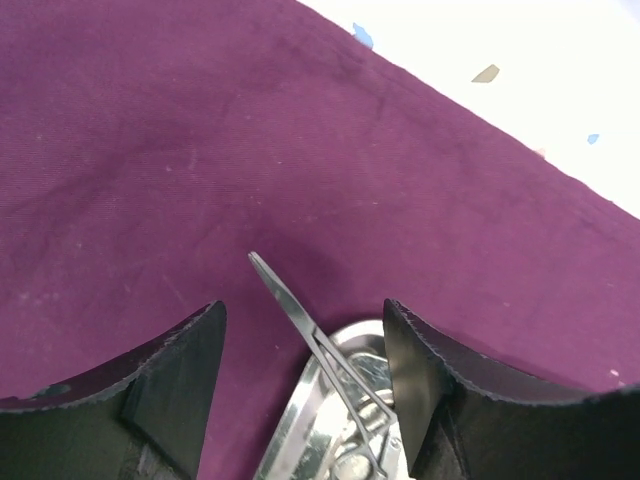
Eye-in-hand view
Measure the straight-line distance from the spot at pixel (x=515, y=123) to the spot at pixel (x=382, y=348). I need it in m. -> From the spot at pixel (x=515, y=123) to the spot at pixel (x=382, y=348) it is 0.132 m.
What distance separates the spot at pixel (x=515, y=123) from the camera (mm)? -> In this image, the depth of the spot at pixel (x=515, y=123) is roughly 196 mm.
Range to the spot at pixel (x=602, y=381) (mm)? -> Along the camera's viewing axis, the spot at pixel (x=602, y=381) is 233 mm out.
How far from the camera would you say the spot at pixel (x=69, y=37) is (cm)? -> Seen from the camera, the spot at pixel (x=69, y=37) lies at a depth of 14.5 cm.
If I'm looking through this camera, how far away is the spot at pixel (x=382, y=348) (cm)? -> The distance between the lens and the spot at pixel (x=382, y=348) is 19.1 cm.
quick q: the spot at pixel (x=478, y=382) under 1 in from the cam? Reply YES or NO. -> NO
